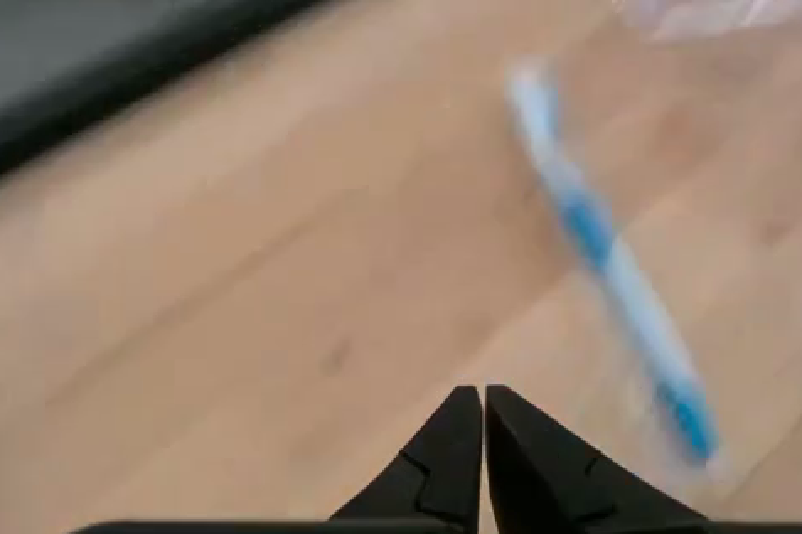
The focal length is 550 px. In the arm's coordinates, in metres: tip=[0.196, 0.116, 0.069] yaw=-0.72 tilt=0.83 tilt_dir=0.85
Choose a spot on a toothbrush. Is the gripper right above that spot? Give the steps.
Toothbrush: at (582, 209)
Where the gripper would land: (459, 479)
Offset right in the image ≈ 0.053 m
Offset up in the image ≈ 0.106 m
Image right, in the arm's axes = (cos(yaw), sin(yaw)) = (cos(-0.72), sin(-0.72)) = (0.752, -0.659)
Image up, in the arm's axes = (-sin(yaw), cos(yaw)) = (0.659, 0.752)
Move = offset right * image right + offset up * image up = 0.053 * (0.752, -0.659) + 0.106 * (0.659, 0.752) = (0.110, 0.045) m
New position = tip + move = (0.196, 0.116) + (0.110, 0.045) = (0.306, 0.161) m
Distance to move = sqrt(0.110^2 + 0.045^2) = 0.119 m
Lined up (within 0.02 m)? 0.119 >= 0.02, so no
